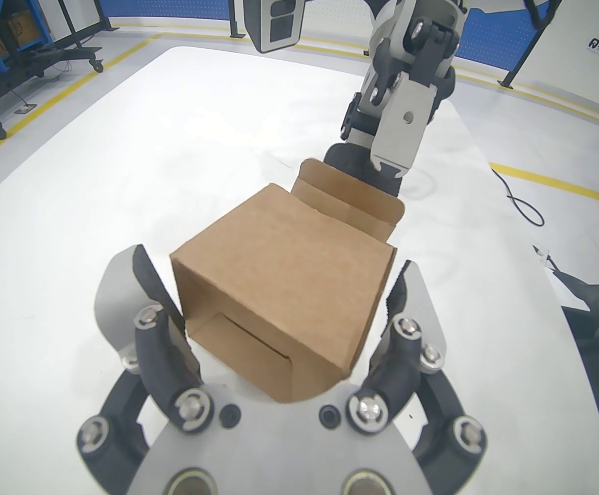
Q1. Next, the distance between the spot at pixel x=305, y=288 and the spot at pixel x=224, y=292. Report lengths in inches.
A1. about 1.2 in

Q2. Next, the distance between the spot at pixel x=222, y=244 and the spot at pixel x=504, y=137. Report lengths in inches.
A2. about 94.1 in

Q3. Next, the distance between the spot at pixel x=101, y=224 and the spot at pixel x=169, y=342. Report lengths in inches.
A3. about 7.6 in

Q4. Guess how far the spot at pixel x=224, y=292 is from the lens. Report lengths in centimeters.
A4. about 8.3 cm

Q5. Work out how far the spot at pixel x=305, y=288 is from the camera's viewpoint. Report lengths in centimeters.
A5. about 9.1 cm

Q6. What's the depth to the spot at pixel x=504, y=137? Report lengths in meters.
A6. about 1.727 m

